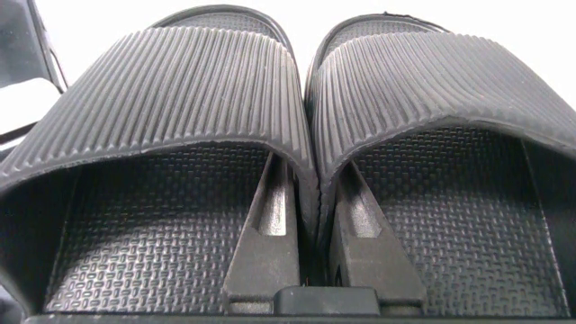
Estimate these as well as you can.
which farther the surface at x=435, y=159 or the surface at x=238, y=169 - the surface at x=435, y=159
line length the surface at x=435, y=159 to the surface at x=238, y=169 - 91 millimetres
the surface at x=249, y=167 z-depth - 109 millimetres
